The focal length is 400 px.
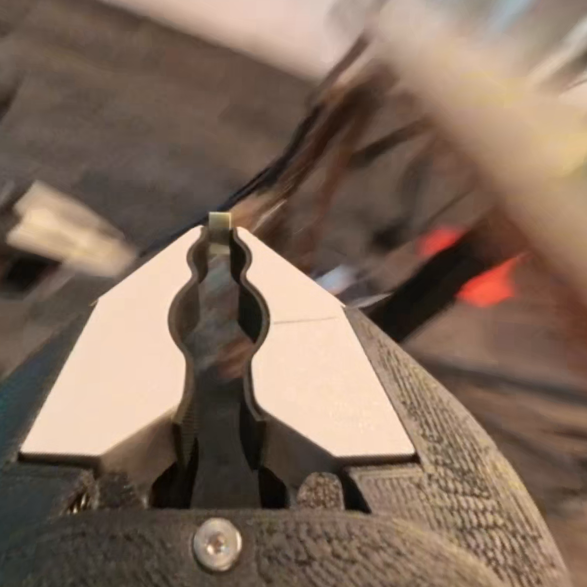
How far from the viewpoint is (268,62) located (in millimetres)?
2551

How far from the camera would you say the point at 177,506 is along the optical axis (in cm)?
75.6

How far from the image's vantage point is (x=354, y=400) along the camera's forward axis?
7.8 cm

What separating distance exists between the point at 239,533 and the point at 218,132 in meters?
1.890

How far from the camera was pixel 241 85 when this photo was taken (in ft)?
7.119

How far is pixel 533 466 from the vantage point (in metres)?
1.349

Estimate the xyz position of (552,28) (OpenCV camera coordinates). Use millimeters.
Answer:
(1177, -1243, 2036)

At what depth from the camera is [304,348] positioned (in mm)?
87

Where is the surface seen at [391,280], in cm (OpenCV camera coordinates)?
(35.2, -5.6, 160.7)

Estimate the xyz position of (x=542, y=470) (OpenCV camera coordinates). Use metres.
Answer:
(0.700, 0.507, 1.358)

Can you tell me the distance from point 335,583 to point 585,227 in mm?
225

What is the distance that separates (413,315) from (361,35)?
0.521m

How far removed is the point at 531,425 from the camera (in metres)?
1.468

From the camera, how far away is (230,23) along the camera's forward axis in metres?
2.327

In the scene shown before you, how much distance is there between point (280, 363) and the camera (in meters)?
0.083
